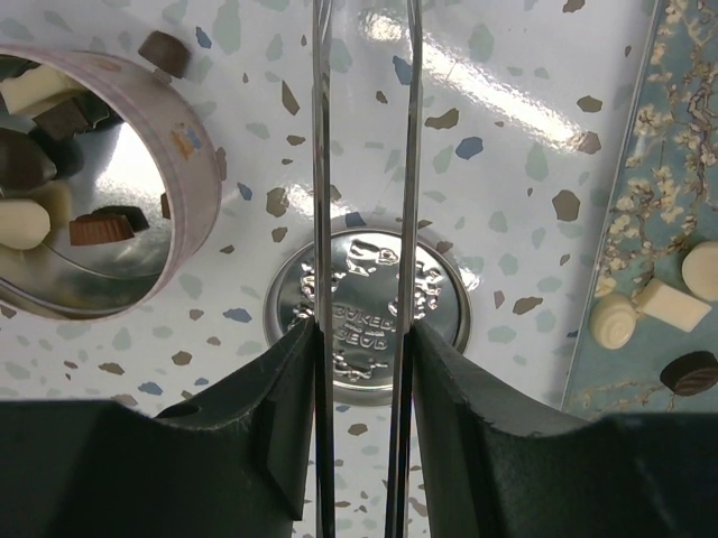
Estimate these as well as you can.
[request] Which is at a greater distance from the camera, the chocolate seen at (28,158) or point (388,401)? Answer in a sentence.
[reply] When the chocolate seen at (28,158) and point (388,401) are compared by camera distance, the farther is point (388,401).
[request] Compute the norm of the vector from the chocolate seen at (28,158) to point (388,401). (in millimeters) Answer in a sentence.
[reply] Measured in 3D, the distance from the chocolate seen at (28,158) to point (388,401) is 275 millimetres.
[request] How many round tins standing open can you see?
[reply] Just one.
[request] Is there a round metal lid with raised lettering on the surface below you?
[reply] Yes, a round silver lid with raised lettering lies below your gripper.
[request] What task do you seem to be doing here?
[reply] You seem to be moving chocolates between the round tin and the flowered tray.
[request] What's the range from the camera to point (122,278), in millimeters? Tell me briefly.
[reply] Point (122,278) lies at roughly 289 millimetres from the camera.
